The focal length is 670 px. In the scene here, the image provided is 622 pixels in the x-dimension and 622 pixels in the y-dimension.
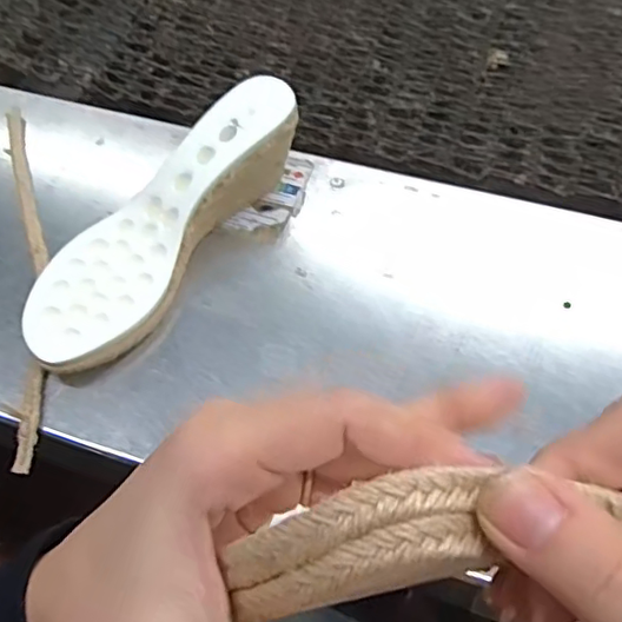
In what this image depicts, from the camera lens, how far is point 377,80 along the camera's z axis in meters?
0.599

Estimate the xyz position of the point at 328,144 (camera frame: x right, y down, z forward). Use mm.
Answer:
(11, -128, 547)

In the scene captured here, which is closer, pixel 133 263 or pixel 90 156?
pixel 133 263

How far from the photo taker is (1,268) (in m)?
0.451

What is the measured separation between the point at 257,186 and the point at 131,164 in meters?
0.109

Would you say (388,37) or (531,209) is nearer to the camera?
(531,209)

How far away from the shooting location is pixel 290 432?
0.163 metres

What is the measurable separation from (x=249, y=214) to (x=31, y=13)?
1.110ft

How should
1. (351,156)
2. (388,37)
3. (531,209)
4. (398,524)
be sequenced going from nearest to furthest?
(398,524)
(531,209)
(351,156)
(388,37)

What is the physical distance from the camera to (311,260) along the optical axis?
0.459m

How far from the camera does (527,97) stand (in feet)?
1.919

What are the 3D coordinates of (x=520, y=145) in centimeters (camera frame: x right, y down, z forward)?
(15.8, -12.4, 55.1)

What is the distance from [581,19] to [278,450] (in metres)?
0.601

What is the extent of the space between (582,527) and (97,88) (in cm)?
55.3

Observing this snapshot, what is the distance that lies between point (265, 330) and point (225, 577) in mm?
272

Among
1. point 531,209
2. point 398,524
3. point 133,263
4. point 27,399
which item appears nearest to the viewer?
point 398,524

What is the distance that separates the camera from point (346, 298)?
444mm

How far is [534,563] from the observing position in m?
0.137

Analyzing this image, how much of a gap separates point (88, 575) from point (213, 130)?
1.100ft

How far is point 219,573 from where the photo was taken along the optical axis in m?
0.165

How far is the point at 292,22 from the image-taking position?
64.0 centimetres

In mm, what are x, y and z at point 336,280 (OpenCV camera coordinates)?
(15, -18, 451)

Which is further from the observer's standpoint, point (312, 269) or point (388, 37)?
point (388, 37)
